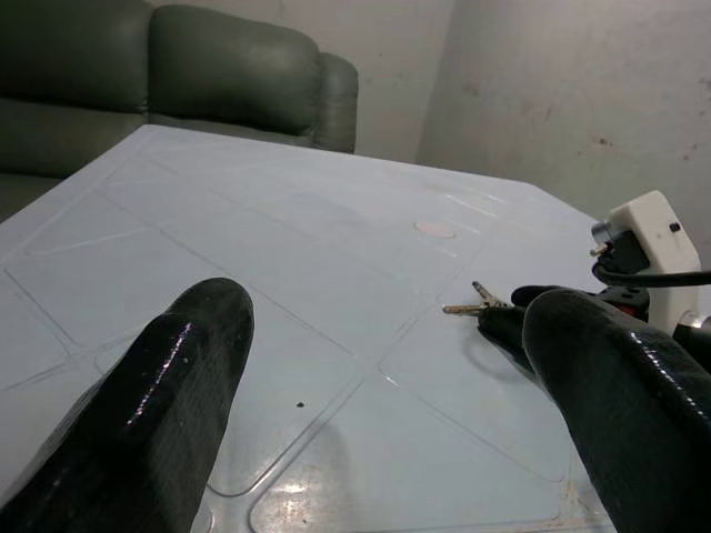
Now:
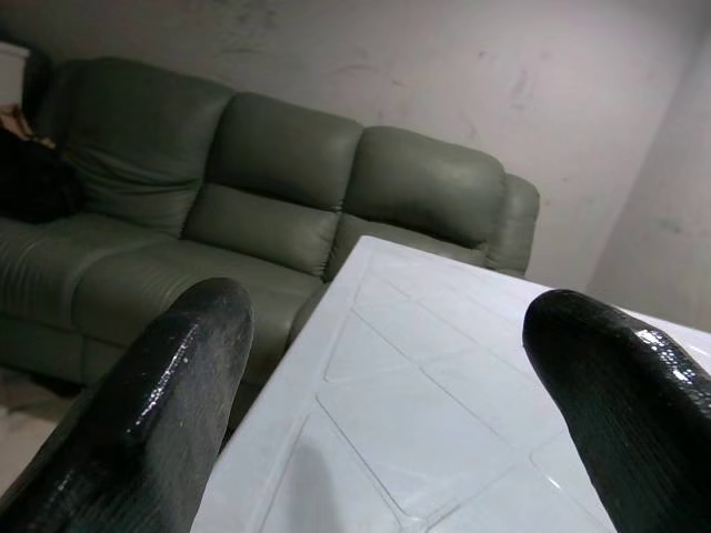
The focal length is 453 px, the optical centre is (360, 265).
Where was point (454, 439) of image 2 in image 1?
[171, 280]
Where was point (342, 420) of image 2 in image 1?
[33, 283]
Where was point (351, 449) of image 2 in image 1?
[32, 304]
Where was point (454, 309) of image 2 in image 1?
[231, 180]
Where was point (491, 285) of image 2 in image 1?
[286, 158]
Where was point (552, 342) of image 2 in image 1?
on the gripper
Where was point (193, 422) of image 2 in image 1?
on the gripper
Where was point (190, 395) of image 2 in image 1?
on the gripper
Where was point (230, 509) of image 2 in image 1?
out of view
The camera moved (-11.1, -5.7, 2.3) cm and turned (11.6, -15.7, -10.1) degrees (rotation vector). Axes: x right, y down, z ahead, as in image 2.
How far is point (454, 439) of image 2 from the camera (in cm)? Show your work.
Match in image 1: (171, 280)
Lens distortion: small
Corrected for the turn = (171, 280) rotated by (-11.6, 15.7, 10.1) degrees = (295, 348)
Shift in x = 295 - 454 = -159 px
Pixels from centre = 295 - 360 = -65 px
Depth = (focal length · move right - pixels from centre · move ahead) / shift = (453 · (-11.1) - (-65) · 2.3) / (-159) = (-5028.3 - (-149.5)) / (-159) = -4878.8 / (-159) = 30.7 cm
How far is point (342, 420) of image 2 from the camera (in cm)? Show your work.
Match in image 1: (33, 283)
Lens distortion: small
Corrected for the turn = (33, 283) rotated by (-11.6, 15.7, 10.1) degrees = (185, 327)
Shift in x = 185 - 342 = -157 px
Pixels from centre = 185 - 360 = -175 px
Depth = (focal length · move right - pixels from centre · move ahead) / shift = (453 · (-11.1) - (-175) · 2.3) / (-157) = (-5028.3 - (-402.5)) / (-157) = -4625.8 / (-157) = 29.5 cm
